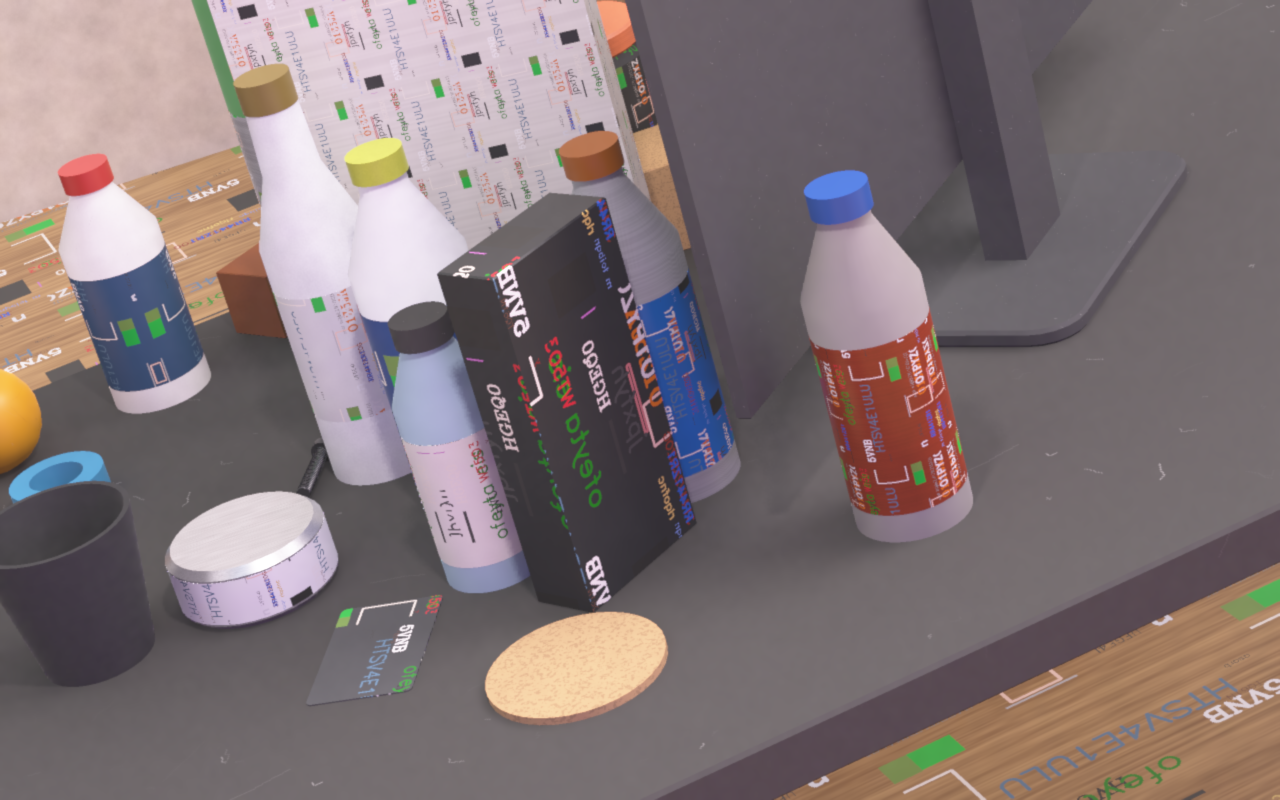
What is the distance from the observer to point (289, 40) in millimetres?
1619

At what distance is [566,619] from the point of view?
57.00 inches

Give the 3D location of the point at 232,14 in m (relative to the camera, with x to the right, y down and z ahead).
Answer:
(-0.219, -0.207, 1.614)

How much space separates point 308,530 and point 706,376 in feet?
0.714

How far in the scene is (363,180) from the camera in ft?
4.938

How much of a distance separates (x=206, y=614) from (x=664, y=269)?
294 mm

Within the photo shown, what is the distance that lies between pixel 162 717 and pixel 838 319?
1.267 feet

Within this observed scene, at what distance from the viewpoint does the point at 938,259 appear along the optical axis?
1687 mm

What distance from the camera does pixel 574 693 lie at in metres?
1.386

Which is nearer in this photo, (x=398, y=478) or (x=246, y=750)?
(x=246, y=750)

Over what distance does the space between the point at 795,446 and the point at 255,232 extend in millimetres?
2269

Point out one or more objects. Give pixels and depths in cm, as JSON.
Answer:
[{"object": "bottle", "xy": [880, 370], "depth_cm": 139.8}]

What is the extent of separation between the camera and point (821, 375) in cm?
142.0

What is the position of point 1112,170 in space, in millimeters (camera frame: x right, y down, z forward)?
(272, -132, 1734)

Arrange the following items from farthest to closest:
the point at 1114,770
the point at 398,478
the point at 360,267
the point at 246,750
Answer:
the point at 1114,770 → the point at 398,478 → the point at 360,267 → the point at 246,750

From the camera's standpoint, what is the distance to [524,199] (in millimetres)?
1658

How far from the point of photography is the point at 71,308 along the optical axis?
144.50 inches

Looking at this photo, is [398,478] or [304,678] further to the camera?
[398,478]
